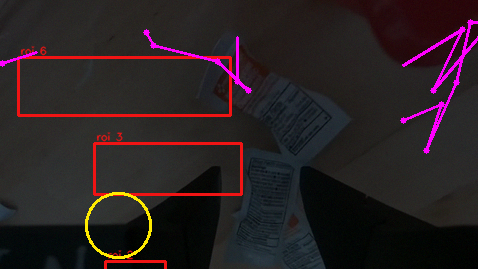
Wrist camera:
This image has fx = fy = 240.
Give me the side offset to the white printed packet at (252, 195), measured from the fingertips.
left by 0.4 cm
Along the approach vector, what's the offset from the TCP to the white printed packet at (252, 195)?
0.5 cm
